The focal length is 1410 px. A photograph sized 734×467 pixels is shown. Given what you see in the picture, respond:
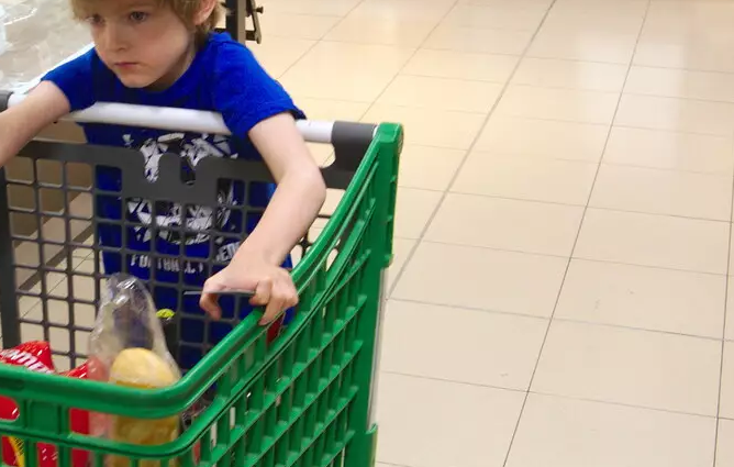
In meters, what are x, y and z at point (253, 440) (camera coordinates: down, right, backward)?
(0.20, -0.11, -1.37)

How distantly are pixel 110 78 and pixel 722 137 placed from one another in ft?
11.3

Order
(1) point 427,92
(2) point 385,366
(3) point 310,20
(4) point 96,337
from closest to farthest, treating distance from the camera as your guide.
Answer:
(4) point 96,337, (2) point 385,366, (1) point 427,92, (3) point 310,20

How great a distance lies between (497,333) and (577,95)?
78.7 inches

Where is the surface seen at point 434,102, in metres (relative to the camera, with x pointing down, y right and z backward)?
(-0.47, 0.24, -5.08)

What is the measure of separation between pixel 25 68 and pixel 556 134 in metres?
1.94

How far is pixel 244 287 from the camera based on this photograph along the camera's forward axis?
1296 millimetres

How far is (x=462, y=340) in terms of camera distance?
3.40 m

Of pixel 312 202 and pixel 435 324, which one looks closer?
pixel 312 202

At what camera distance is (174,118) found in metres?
1.64

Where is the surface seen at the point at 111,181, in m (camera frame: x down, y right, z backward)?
(-0.06, -0.32, -1.77)

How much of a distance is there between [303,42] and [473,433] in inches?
120

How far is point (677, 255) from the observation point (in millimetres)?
3909

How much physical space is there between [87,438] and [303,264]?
0.30 m

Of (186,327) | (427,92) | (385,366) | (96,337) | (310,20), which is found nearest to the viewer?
(96,337)

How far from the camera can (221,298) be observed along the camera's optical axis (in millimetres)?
1711

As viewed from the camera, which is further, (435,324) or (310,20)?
(310,20)

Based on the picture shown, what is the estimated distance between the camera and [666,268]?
12.5 feet

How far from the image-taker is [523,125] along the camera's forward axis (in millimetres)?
4882

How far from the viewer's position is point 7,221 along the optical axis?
1.71m

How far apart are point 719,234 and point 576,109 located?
1136mm

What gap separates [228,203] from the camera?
1638mm
